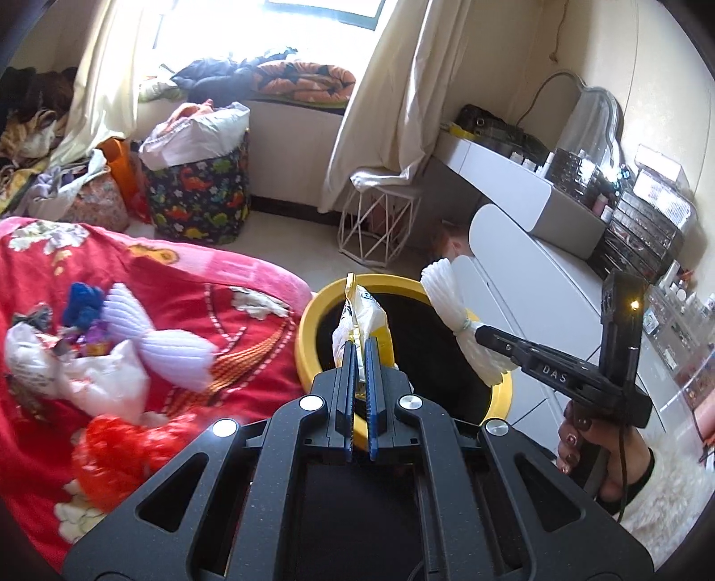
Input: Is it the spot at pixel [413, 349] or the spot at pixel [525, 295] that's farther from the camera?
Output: the spot at pixel [525, 295]
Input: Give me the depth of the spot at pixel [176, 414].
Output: approx. 17.9cm
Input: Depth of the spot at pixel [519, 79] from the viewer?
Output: approx. 102.9cm
